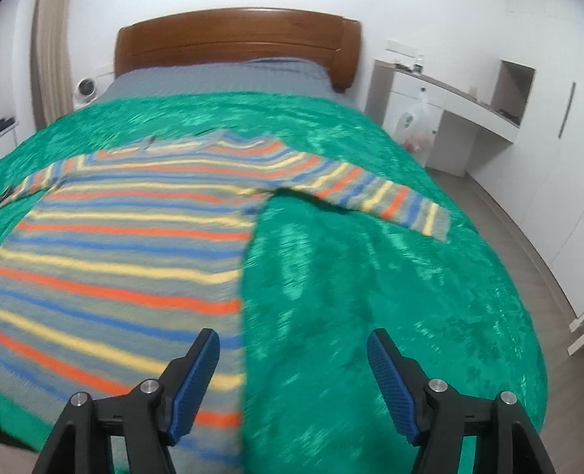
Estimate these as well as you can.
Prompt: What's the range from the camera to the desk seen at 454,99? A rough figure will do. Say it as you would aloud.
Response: One thousand three hundred sixty-three millimetres

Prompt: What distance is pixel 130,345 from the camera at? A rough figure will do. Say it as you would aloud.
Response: One hundred fifty-seven millimetres

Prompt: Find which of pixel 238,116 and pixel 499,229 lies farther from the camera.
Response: Pixel 499,229

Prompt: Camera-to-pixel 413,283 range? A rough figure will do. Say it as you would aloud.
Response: Two hundred forty-three millimetres

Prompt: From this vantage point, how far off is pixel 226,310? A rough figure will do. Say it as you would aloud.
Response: One hundred ninety millimetres

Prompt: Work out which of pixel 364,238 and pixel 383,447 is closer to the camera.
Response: Pixel 383,447

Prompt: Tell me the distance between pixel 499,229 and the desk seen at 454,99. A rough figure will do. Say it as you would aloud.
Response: One thousand twenty-nine millimetres

